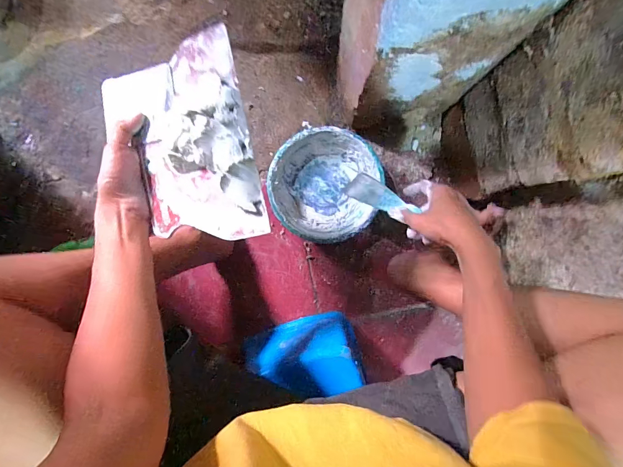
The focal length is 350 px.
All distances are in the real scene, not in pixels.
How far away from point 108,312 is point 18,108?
0.620m

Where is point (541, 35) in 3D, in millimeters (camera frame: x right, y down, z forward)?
(256, -220, 389)

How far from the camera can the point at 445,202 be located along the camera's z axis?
0.409 metres

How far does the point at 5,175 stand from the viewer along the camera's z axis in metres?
0.652

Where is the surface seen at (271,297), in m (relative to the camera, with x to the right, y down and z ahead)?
(-0.079, 0.127, 0.691)

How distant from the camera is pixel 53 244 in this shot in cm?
67.7

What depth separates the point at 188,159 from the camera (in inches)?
14.47

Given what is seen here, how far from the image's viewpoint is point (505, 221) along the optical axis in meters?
0.619

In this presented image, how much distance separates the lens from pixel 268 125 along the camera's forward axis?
26.95 inches

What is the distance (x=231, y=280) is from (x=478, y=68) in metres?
0.548

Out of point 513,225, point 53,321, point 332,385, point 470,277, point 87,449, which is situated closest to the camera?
point 87,449

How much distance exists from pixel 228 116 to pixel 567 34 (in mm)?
354

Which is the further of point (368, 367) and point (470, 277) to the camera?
point (368, 367)

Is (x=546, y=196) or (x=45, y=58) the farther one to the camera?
(x=45, y=58)

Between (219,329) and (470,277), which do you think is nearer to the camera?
(470,277)

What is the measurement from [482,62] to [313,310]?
489mm

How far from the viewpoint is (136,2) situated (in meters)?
0.707

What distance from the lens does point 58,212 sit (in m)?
0.675

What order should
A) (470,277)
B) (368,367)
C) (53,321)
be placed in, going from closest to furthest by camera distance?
1. (470,277)
2. (53,321)
3. (368,367)

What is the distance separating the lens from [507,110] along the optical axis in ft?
1.558

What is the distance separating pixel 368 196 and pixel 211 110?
0.855ft

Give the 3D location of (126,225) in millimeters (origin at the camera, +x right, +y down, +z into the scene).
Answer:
(-201, -8, 381)

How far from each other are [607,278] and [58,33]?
3.349 ft
